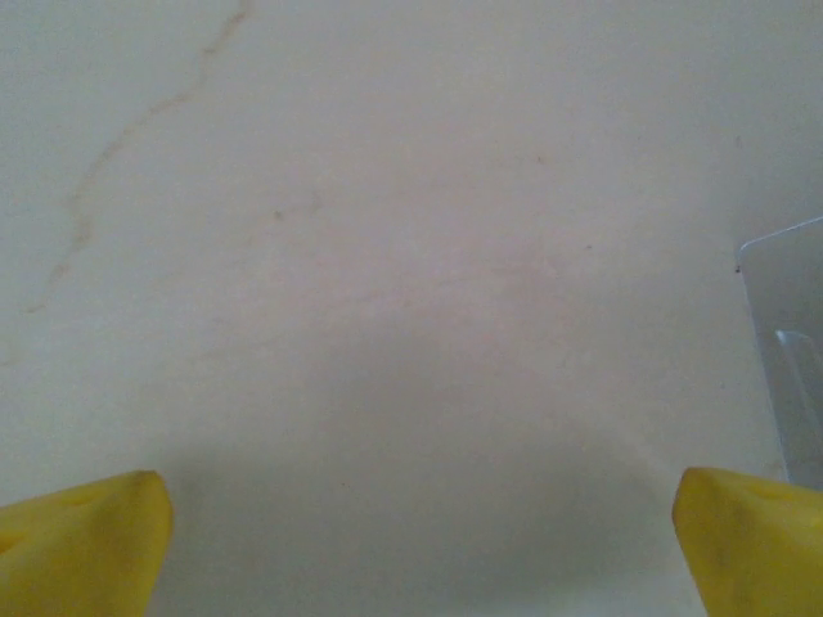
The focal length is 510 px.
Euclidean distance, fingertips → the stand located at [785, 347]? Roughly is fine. approximately 4 inches
